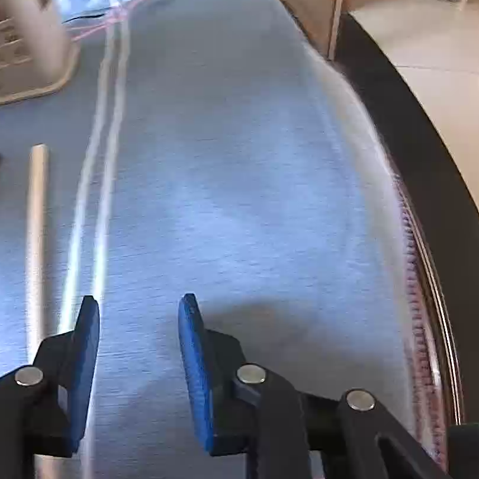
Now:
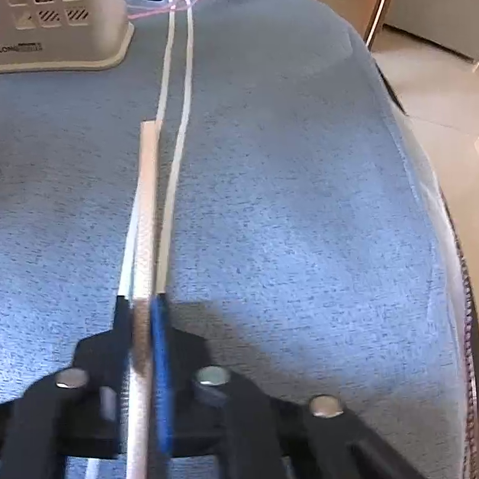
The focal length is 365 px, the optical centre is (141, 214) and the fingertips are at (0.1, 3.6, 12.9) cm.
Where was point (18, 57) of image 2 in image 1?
out of view
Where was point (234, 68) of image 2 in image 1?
[163, 68]
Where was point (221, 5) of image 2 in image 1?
[150, 10]
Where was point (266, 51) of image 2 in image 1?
[189, 45]
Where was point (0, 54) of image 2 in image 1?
out of view
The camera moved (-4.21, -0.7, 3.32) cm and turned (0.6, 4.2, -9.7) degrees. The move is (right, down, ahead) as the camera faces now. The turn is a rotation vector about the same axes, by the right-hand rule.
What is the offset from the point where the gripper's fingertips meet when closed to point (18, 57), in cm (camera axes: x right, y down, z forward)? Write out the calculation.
Match in image 1: out of view, so can't triangulate
Estimated depth ≈ 21.6 cm
Right of the camera ≈ -8.2 cm
Down from the camera ≈ -10.5 cm
Offset = (right, down, depth) − fingertips = (-8.2, -10.5, 21.6) − (0.1, 3.6, 12.9) = (-8.3, -14.1, 8.7) cm
Is that point where the fingertips would close? no
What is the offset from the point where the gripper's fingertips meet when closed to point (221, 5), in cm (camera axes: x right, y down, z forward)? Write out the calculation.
Match in image 1: (150, 10)
Lens distortion: too large to triangulate
Estimated depth ≈ 22.2 cm
Right of the camera ≈ 5.6 cm
Down from the camera ≈ -14.7 cm
Offset = (right, down, depth) − fingertips = (5.6, -14.7, 22.2) − (0.1, 3.6, 12.9) = (5.5, -18.3, 9.3) cm
Is that point where the fingertips would close? no
